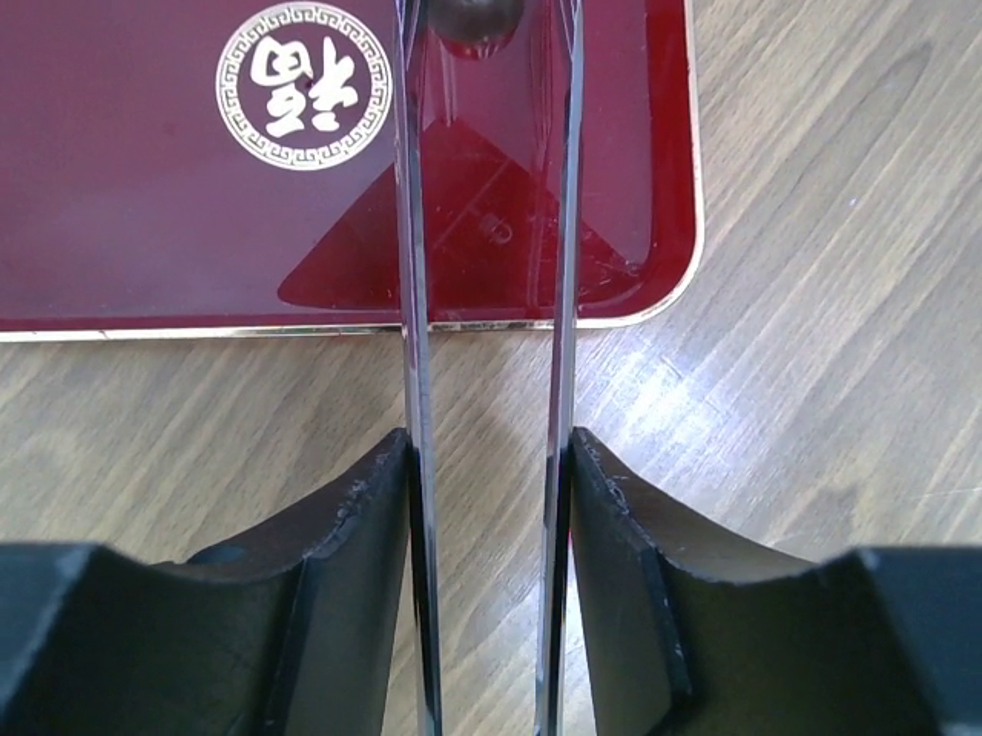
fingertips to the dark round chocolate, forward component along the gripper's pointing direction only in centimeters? Approx. 12.8 cm
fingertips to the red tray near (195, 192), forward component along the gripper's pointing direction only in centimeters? Approx. 8.2 cm
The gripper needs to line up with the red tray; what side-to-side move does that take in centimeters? 9.2 cm to the left
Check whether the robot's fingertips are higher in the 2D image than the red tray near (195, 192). No
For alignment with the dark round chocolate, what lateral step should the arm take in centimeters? 0.7 cm to the left
